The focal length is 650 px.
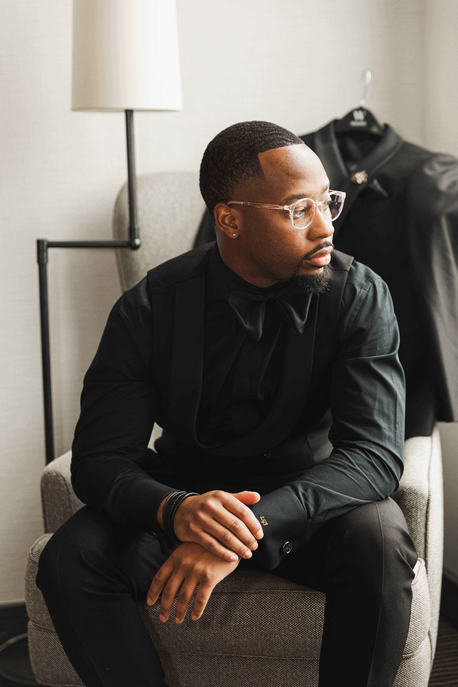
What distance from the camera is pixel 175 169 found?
6.41 ft

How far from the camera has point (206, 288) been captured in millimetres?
1346

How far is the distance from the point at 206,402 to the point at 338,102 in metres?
1.17

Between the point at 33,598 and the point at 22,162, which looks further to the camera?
the point at 22,162

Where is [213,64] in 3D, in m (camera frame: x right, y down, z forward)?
(-0.05, -0.82, 1.91)

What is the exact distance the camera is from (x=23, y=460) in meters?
1.96

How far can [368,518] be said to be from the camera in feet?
3.58

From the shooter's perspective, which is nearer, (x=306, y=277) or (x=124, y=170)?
(x=306, y=277)

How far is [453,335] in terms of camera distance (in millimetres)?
1471

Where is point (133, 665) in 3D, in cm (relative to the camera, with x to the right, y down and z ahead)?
(-16, 54, 108)

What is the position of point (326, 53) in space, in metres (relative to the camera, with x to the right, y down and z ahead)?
(0.30, -0.88, 1.97)

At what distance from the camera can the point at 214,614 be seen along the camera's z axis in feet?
3.73

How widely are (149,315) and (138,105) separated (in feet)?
1.82

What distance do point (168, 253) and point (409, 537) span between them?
1005 millimetres

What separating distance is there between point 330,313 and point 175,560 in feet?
1.76

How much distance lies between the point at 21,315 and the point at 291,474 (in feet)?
3.35

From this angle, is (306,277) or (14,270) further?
(14,270)

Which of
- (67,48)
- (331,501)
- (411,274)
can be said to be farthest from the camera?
(67,48)

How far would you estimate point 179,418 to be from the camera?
131 cm

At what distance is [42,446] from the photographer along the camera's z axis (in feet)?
6.47

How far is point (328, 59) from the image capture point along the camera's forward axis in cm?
197

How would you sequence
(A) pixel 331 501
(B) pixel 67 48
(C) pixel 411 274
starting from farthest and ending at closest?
(B) pixel 67 48, (C) pixel 411 274, (A) pixel 331 501

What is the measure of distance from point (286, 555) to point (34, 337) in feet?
3.62
